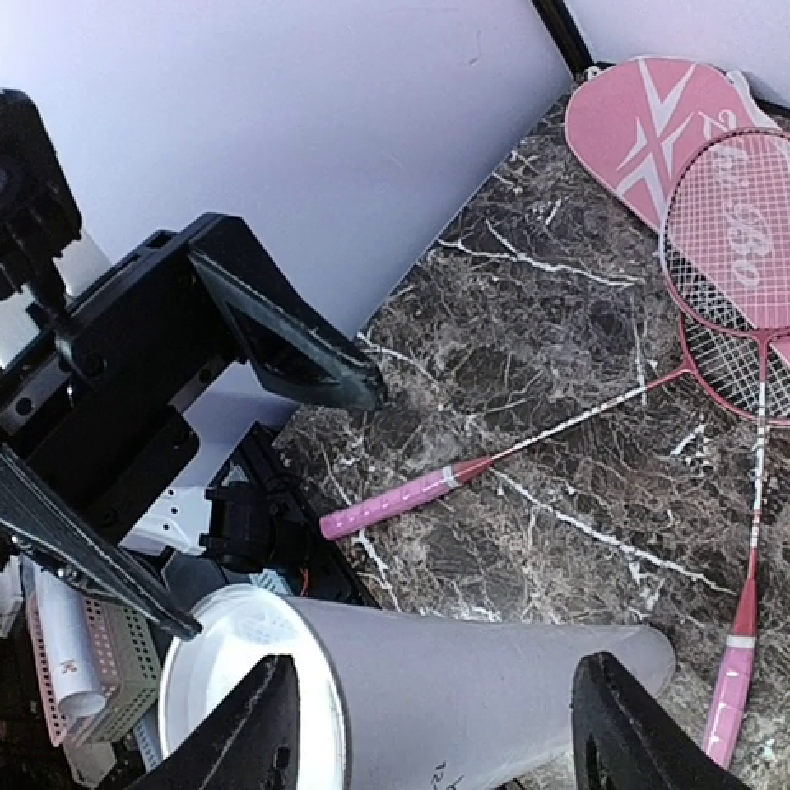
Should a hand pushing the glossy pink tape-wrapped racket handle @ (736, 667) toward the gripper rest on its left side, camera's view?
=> No.
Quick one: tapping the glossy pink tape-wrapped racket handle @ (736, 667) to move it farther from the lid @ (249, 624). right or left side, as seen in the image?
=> Left.
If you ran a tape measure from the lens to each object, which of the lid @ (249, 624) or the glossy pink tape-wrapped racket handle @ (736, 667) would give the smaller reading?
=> The lid.
